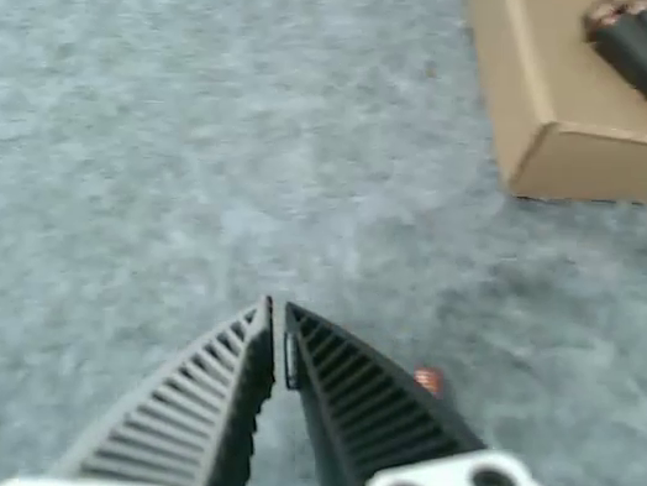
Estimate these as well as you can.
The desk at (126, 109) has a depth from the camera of 197 mm.
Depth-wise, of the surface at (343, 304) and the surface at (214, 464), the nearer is the surface at (214, 464).
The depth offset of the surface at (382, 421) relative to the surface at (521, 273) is -93 mm.
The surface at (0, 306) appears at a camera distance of 163 mm.
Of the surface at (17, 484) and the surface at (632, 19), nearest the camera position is the surface at (17, 484).
